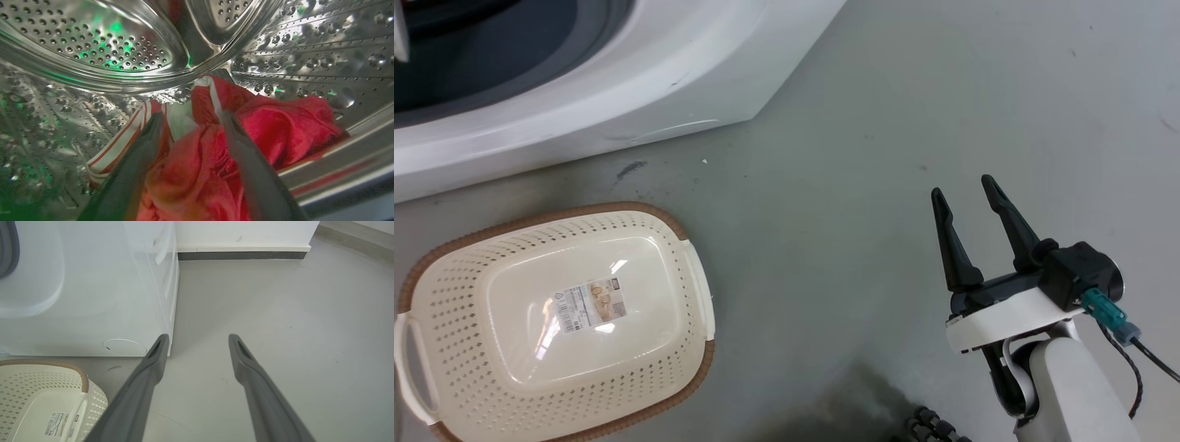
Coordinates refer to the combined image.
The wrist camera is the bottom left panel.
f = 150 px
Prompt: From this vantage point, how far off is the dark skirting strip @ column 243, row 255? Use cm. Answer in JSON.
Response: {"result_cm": 79.1}

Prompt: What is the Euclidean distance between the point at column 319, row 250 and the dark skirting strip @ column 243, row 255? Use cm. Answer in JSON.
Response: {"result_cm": 48.5}

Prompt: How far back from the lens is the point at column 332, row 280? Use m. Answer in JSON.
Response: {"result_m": 0.694}

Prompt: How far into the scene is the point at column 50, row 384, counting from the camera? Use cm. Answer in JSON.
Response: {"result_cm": 40.8}

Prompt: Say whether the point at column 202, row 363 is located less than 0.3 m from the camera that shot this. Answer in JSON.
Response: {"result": false}

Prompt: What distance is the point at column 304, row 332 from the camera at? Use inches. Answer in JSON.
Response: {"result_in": 20.9}

